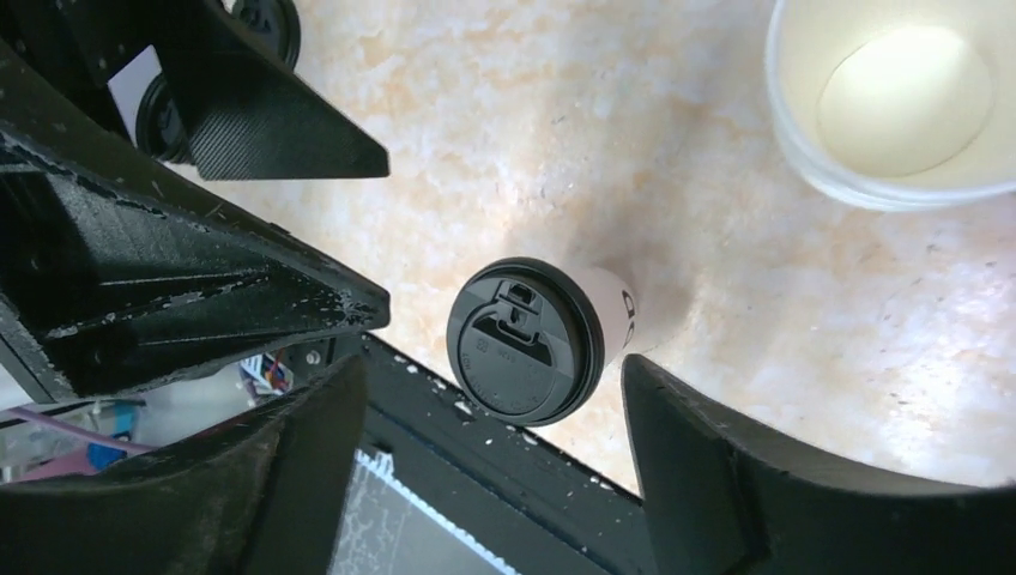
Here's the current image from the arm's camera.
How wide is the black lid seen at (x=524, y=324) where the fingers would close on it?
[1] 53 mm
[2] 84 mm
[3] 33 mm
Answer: [2] 84 mm
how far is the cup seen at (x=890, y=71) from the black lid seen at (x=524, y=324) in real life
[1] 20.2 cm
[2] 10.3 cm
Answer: [1] 20.2 cm
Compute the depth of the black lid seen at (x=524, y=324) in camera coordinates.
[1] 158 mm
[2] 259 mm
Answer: [2] 259 mm
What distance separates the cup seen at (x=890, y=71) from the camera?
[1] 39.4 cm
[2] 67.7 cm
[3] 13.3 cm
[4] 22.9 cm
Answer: [4] 22.9 cm
